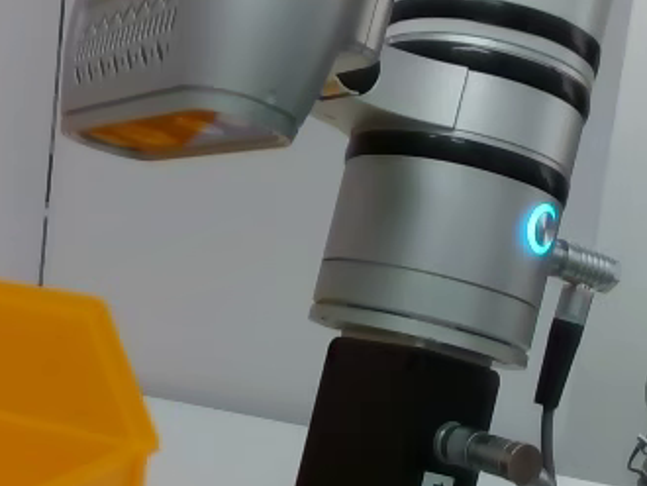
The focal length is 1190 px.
Question: Please estimate how far pixel column 69, row 187 lies from pixel column 598, row 430.
[A] 0.87 m [B] 1.82 m [C] 3.80 m
Answer: [B]

Question: For my depth test, please say which of pixel column 598, row 430 and pixel column 293, row 187 is the farther object.
[A] pixel column 598, row 430 [B] pixel column 293, row 187
Answer: [A]

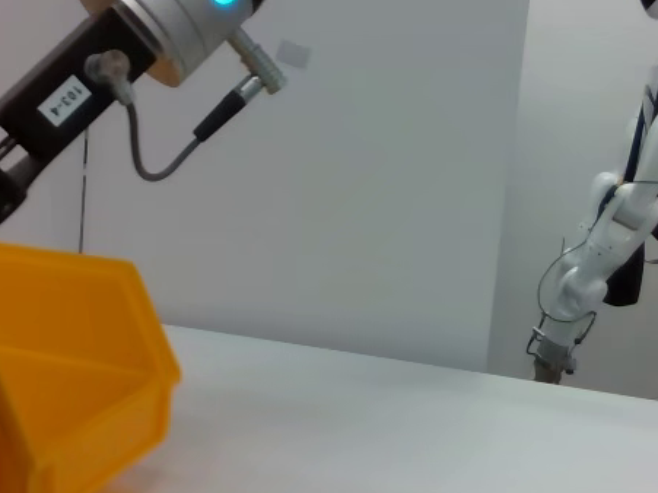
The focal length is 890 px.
Question: Please estimate how far the yellow trash can at column 73, row 363 lies from pixel column 581, row 43.
[A] 3.10 m [B] 4.56 m [C] 2.11 m
Answer: [C]

Question: For my depth test, please say which of the yellow trash can at column 73, row 363 and pixel column 631, row 69 is the farther object.
[A] pixel column 631, row 69 [B] the yellow trash can at column 73, row 363
Answer: [A]

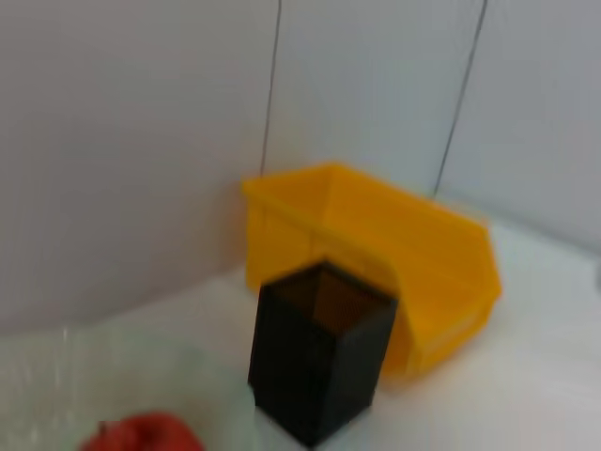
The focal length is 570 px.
Question: Please estimate how far pixel column 597, row 277 lies from the red apple at column 142, row 437.
[A] 1.20 m [B] 0.62 m
Answer: [B]

Question: For my depth test, please say which of the pen holder at column 319, row 361 and pixel column 597, row 277 is the farther object.
[A] pixel column 597, row 277 [B] the pen holder at column 319, row 361
Answer: [A]

